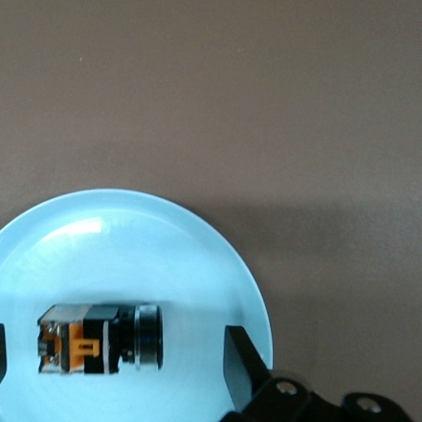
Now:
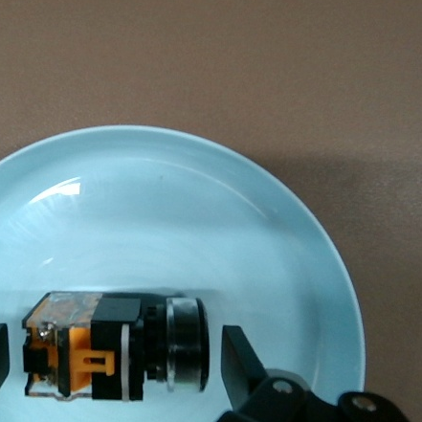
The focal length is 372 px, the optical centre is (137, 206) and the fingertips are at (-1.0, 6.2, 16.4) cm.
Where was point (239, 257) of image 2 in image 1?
[188, 277]
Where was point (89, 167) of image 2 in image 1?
[82, 216]
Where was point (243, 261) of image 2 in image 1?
[190, 280]
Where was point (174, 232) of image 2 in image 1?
[142, 260]
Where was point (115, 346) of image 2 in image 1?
[99, 336]
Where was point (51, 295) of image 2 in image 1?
[56, 306]
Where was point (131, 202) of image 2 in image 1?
[112, 240]
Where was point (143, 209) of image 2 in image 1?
[120, 244]
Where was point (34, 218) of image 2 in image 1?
[44, 252]
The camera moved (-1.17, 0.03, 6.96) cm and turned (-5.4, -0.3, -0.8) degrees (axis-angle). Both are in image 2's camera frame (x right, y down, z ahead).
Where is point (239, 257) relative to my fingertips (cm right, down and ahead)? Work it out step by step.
Match in image 1: (188, 277)
Lens distortion: small
Corrected for the turn = (188, 277) rotated by (5.4, 0.3, 0.8) degrees = (189, 242)
Shift in x = 189 - 239 = -50 px
Pixels from centre = 189 - 137 = 52 px
Depth = (focal length * move right - pixels from centre * move ahead) / shift = (372 * (-1.17) - 52 * 6.96) / (-50) = (-435.24 - 361.92) / (-50) = -797.16 / (-50) = 15.9 cm
Right of the camera = (x - centre x) * depth / focal length = (239 - 137) * 15.9 / 372 = 4.4 cm
Down from the camera = (y - centre y) * depth / focal length = (257 - 206) * 15.9 / 372 = 2.2 cm
Offset = (right, down, depth) - fingertips = (4.4, 2.2, 15.9) - (-1.0, 6.2, 16.4) = (5.4, -4.0, -0.5) cm
Between the fingers? no
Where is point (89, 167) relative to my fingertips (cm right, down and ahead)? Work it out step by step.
Match in image 1: (82, 216)
Lens distortion: small
Corrected for the turn = (82, 216) rotated by (5.4, 0.3, 0.8) degrees = (84, 180)
Shift in y = 180 - 167 = 13 px
Pixels from centre = 180 - 206 = -26 px
Depth = (focal length * move down - pixels from centre * move ahead) / shift = (372 * 0.03 - (-26) * 6.96) / 13 = (11.16 - (-180.96)) / 13 = 192.12 / 13 = 14.8 cm
Right of the camera = (x - centre x) * depth / focal length = (89 - 137) * 14.8 / 372 = -1.9 cm
Down from the camera = (y - centre y) * depth / focal length = (167 - 206) * 14.8 / 372 = -1.6 cm
Offset = (right, down, depth) - fingertips = (-1.9, -1.6, 14.8) - (-1.0, 6.2, 16.4) = (-0.9, -7.8, -1.6) cm
Between the fingers? no
